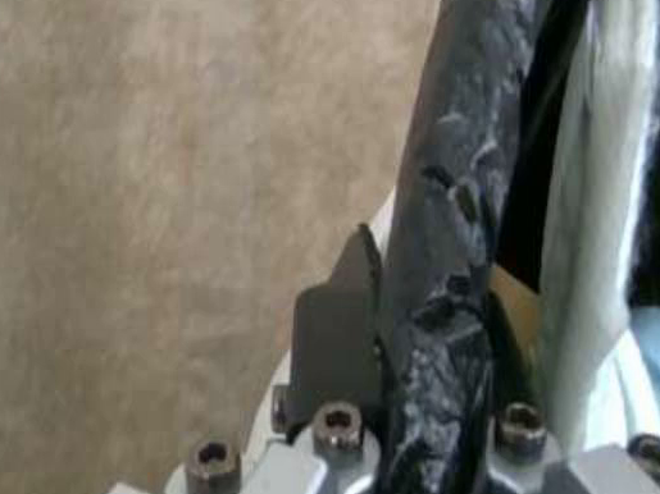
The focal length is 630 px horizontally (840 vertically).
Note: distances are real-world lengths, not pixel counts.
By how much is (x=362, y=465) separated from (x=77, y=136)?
1.544 ft

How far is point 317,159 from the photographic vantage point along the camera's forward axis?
528 millimetres

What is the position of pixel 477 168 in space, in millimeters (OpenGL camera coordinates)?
(26, 10, -112)

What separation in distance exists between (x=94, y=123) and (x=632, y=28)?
46.6 centimetres

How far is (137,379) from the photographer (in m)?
0.442

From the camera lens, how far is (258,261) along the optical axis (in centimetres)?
48.7

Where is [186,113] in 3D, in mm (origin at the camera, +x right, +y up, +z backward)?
(-120, 84, -530)

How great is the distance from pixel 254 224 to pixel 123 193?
104mm

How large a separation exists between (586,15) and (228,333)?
36.3cm

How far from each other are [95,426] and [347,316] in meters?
0.360

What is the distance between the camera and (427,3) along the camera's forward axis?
61.1 cm

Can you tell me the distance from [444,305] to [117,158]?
44.8 centimetres

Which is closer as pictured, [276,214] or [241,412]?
[241,412]

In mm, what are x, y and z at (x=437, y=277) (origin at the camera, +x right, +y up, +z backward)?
(18, -4, -107)

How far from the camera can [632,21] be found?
0.417 ft

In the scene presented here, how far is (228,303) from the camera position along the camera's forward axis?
0.471 m

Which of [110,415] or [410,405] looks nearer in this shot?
[410,405]

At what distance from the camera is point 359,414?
101 mm

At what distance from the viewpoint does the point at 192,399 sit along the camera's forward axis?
44.1 centimetres

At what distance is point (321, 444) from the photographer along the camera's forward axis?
0.324 feet

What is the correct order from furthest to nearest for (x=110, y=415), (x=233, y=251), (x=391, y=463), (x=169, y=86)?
(x=169, y=86), (x=233, y=251), (x=110, y=415), (x=391, y=463)

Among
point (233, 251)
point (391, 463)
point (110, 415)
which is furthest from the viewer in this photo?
point (233, 251)
